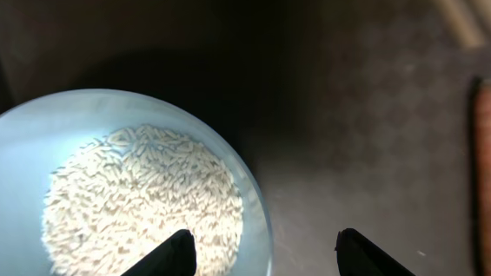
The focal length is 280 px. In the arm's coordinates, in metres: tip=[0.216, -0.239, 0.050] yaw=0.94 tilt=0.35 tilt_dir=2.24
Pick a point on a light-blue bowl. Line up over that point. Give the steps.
Light-blue bowl: pixel (32, 137)
Spot straight below the gripper: (253, 203)
Gap right in the picture: about -0.091 m
Gap up in the picture: about 0.034 m
Picture right, in the arm's axes = (cos(yaw), sin(yaw)) = (cos(0.94), sin(0.94)) = (0.590, 0.808)
Picture up, in the arm's axes = (-sin(yaw), cos(yaw)) = (-0.808, 0.590)
Move = gap right * picture right + gap up * picture up = -0.091 * (0.590, 0.808) + 0.034 * (-0.808, 0.590) = (-0.081, -0.053) m
New position = tip + move = (0.216, -0.239) + (-0.081, -0.053) = (0.135, -0.292) m
Distance to move = sqrt((-0.081)^2 + (-0.053)^2) = 0.097 m
Already lined up (within 0.02 m)? 0.097 >= 0.02, so no
